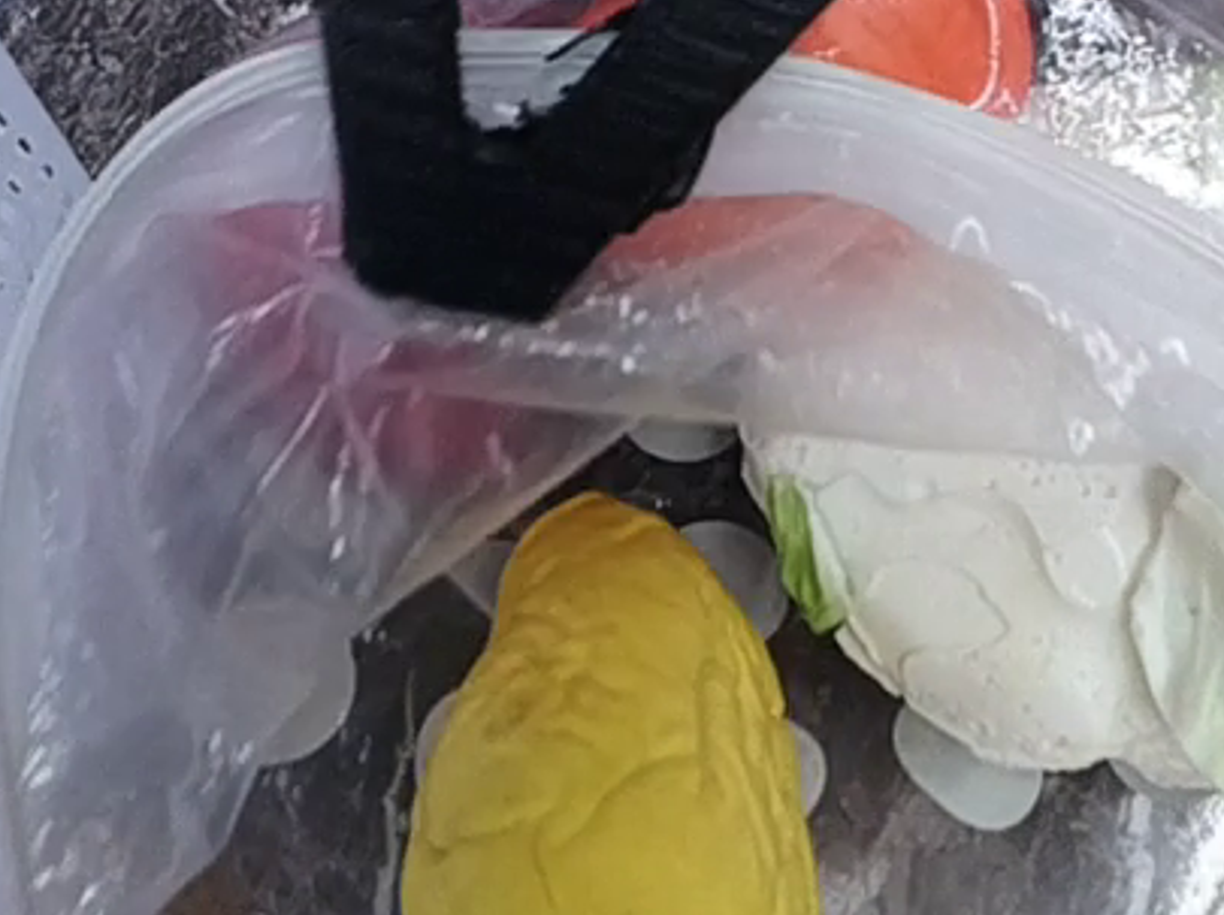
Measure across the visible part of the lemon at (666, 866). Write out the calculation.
Real span ≈ 4.2 cm
Edges: (404, 904), (808, 846)
Apparent span = √((808 - 404)² + (904 - 846)²) = 408 px
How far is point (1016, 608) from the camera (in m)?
0.136
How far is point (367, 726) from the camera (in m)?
0.246
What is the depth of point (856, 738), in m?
0.212
